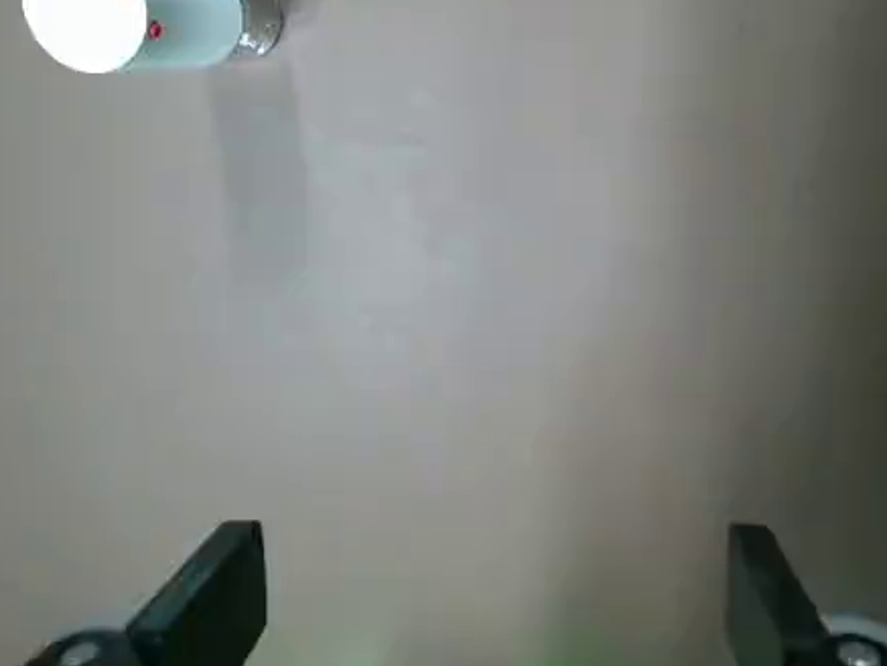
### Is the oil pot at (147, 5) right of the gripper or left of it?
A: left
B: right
A: left

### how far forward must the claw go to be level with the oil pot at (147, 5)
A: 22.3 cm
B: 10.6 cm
A: 22.3 cm

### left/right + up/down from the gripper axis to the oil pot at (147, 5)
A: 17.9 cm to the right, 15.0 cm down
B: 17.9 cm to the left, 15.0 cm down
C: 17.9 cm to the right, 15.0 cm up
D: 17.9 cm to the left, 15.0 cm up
D: 17.9 cm to the left, 15.0 cm up

